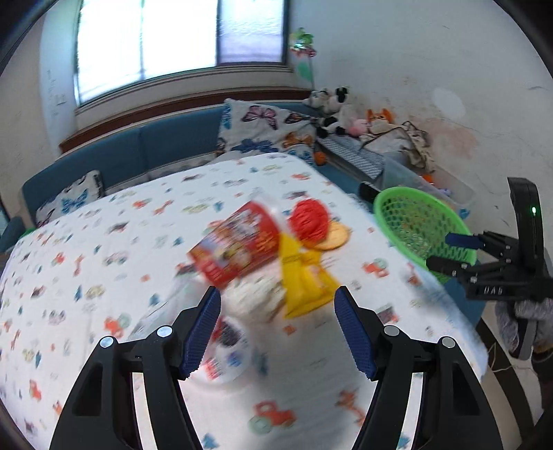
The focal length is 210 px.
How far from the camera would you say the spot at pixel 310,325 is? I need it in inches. approx. 8.9 inches
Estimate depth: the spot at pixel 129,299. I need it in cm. approx. 23.2 centimetres
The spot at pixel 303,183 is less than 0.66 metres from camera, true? yes
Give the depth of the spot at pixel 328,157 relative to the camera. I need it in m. approx. 1.305 metres
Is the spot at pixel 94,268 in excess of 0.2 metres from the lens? yes
